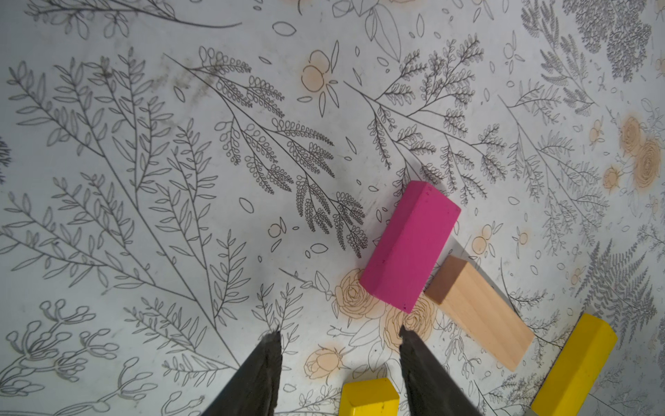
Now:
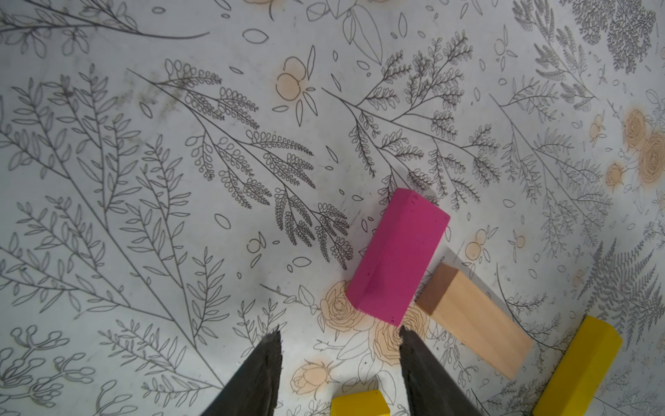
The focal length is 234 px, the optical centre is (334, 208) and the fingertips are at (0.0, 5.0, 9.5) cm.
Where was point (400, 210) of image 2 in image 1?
[414, 202]
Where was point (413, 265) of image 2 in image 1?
[425, 256]
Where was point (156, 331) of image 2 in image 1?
[178, 311]
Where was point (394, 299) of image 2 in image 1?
[405, 288]
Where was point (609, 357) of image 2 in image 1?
[604, 355]
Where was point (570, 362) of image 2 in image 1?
[567, 357]
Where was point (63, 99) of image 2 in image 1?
[102, 80]
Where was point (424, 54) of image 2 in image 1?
[439, 54]
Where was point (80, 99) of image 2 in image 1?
[118, 80]
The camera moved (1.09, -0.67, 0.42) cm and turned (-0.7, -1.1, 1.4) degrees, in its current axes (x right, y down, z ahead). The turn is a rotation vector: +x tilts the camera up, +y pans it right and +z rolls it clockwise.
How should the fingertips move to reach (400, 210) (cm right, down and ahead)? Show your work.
Match in image 1: (414, 202)
Lens distortion: small
Corrected for the turn = (414, 202) rotated by (0.7, 1.1, -1.4) degrees = (419, 197)
Parallax in x = 419 - 400 = 19 px
Pixels from centre = 419 - 334 = 85 px
Depth = (focal length × move right - pixels from centre × move ahead) / parallax = (234 × 1.09 - 85 × 0.42) / 19 = (255.06 - 35.7) / 19 = 219.36 / 19 = 11.5 cm
Right of the camera = (x - centre x) × depth / focal length = (400 - 334) × 11.5 / 234 = 3.2 cm
Down from the camera = (y - centre y) × depth / focal length = (210 - 208) × 11.5 / 234 = 0.1 cm
From the fingertips = (right, down, depth) - fingertips = (3.2, 0.1, 11.5) - (0.0, 5.0, 9.5) = (3.2, -4.9, 2.0) cm
Between the fingers? no
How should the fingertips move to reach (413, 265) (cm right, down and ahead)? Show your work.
Match in image 1: (425, 256)
Lens distortion: small
Corrected for the turn = (425, 256) rotated by (0.7, 1.1, -1.4) degrees = (431, 251)
Parallax in x = 431 - 413 = 18 px
Pixels from centre = 431 - 334 = 97 px
Depth = (focal length × move right - pixels from centre × move ahead) / parallax = (234 × 1.09 - 97 × 0.42) / 18 = (255.06 - 40.74) / 18 = 214.32 / 18 = 11.9 cm
Right of the camera ≈ 4.0 cm
Down from the camera ≈ 2.7 cm
From the fingertips = (right, down, depth) - fingertips = (4.0, 2.7, 11.9) - (0.0, 5.0, 9.5) = (4.0, -2.3, 2.4) cm
Between the fingers? no
